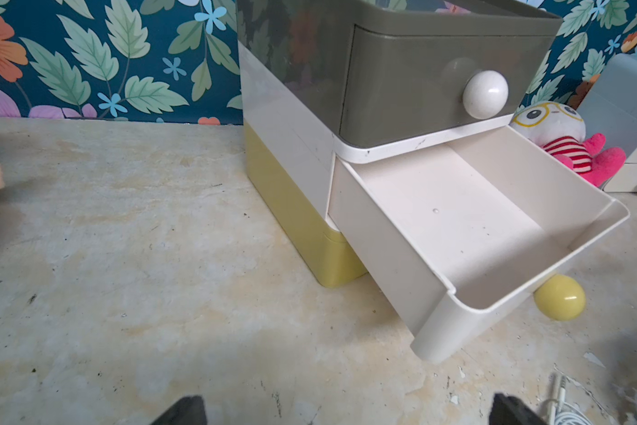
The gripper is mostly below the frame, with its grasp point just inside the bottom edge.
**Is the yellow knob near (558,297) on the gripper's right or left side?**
Right.

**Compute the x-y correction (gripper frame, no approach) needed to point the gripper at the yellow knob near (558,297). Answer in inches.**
Right by 4.9 inches / down by 1.0 inches.

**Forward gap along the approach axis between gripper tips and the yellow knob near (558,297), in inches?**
~3.5 inches.

